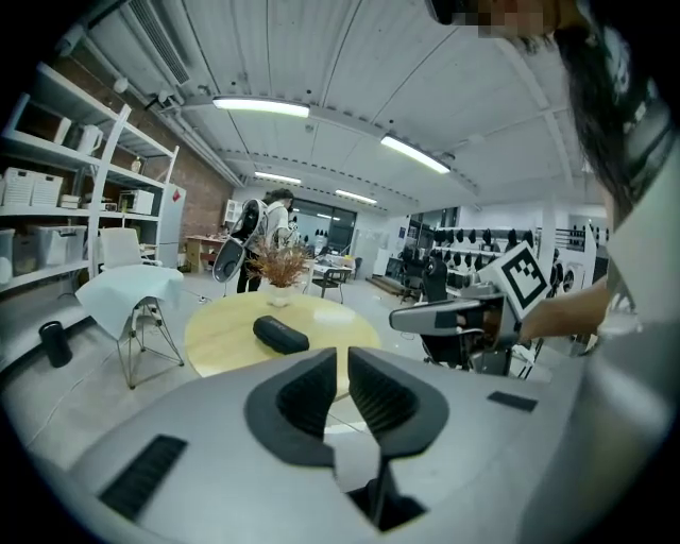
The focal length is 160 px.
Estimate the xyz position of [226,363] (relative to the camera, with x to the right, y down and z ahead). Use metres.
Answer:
(-0.234, 0.193, 0.259)

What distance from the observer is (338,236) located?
15.804 feet

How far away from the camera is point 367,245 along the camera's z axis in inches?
192.08

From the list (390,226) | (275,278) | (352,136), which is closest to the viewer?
(275,278)

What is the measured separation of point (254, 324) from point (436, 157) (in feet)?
9.084

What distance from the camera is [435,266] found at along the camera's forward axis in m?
1.175

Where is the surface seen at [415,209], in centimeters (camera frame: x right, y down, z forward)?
(233.4, -187.7, 456.9)

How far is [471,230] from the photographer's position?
2.326m

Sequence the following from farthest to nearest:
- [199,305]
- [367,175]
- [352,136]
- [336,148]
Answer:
[367,175], [336,148], [352,136], [199,305]

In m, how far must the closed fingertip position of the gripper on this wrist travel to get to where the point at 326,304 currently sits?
0.617

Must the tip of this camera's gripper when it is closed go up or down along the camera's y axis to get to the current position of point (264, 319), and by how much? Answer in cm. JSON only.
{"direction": "down", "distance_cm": 6.9}

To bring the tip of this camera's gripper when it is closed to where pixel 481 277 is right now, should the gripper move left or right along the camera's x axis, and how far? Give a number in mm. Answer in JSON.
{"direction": "right", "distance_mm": 175}

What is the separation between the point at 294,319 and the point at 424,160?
2.628 m

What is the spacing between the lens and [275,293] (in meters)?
0.560

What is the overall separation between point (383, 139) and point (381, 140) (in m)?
0.031

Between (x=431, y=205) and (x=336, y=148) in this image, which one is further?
(x=431, y=205)

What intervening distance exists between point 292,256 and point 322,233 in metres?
4.344

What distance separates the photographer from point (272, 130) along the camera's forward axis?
7.164ft

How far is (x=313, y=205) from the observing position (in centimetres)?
459.1

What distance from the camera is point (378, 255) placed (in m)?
4.973

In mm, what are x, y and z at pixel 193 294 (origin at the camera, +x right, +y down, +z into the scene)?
(-2126, 363, 1817)

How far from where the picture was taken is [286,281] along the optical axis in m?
0.553

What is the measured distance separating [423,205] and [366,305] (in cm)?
361.9

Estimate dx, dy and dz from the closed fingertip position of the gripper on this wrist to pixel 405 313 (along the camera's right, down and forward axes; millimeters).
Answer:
(64, -4, 58)

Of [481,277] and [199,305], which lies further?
[199,305]

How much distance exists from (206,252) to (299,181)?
2.811 m

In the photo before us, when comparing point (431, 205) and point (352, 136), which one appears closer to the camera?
point (352, 136)
